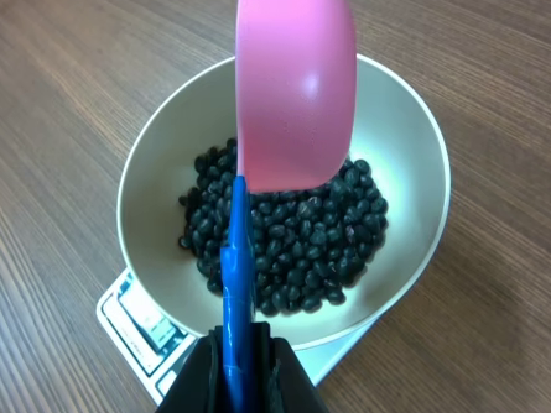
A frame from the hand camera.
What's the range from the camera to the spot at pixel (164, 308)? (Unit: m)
0.191
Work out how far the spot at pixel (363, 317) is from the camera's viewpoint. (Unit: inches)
7.0
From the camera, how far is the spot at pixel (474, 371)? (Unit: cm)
24.0
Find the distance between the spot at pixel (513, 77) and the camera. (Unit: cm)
30.7
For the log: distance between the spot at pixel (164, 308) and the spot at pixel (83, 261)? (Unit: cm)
17.5
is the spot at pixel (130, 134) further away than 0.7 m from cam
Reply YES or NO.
NO
